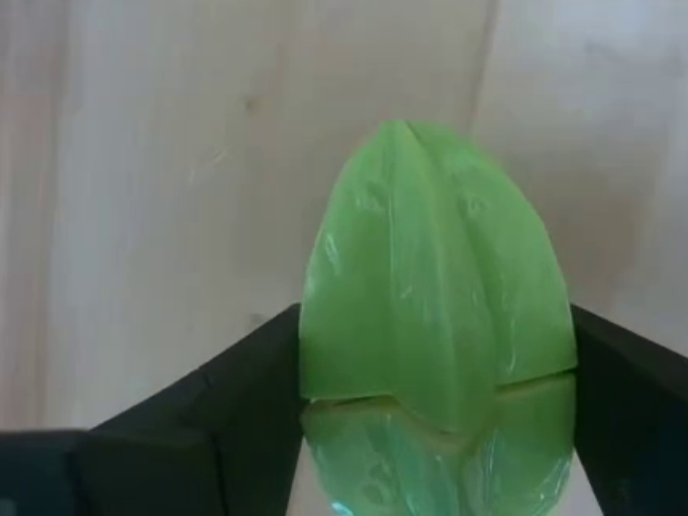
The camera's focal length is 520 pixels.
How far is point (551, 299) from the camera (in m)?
0.09
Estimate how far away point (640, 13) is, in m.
0.11
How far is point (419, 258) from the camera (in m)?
0.09
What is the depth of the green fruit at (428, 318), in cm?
9.0
